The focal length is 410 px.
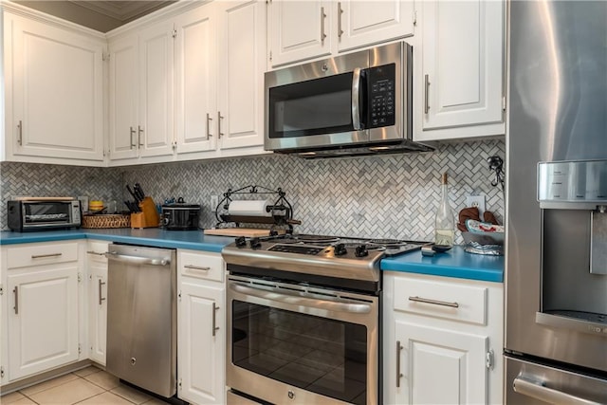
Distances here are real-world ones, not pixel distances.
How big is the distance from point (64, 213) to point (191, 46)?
4.89 feet

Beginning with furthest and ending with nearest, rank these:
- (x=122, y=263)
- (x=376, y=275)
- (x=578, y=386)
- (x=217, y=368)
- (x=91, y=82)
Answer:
(x=91, y=82) > (x=122, y=263) > (x=217, y=368) > (x=376, y=275) > (x=578, y=386)

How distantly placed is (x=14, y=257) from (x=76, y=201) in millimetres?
669

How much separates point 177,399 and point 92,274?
1018mm

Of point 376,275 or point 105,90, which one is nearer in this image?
point 376,275

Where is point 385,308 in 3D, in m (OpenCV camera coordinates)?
(0.31, 0.41, 1.56)

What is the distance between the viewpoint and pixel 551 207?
114 cm

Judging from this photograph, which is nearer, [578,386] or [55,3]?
[578,386]

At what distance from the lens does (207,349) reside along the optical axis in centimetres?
208

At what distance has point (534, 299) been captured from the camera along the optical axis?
3.92 feet

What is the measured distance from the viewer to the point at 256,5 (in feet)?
7.54

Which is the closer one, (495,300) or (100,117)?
(495,300)

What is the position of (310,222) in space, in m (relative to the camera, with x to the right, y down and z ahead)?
(0.04, 0.12, 2.48)

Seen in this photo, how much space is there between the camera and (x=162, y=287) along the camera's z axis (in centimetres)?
224

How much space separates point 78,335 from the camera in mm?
2672

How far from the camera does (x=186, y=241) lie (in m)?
2.21

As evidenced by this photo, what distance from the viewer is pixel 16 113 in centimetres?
272

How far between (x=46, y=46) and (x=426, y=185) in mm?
2736

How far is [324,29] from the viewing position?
2.04m

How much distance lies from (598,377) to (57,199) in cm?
315

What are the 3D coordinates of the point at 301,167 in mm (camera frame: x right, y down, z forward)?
(-15, -218, 2527)

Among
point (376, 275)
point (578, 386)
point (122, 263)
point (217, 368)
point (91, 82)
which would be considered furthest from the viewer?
point (91, 82)

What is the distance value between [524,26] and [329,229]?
4.82 feet
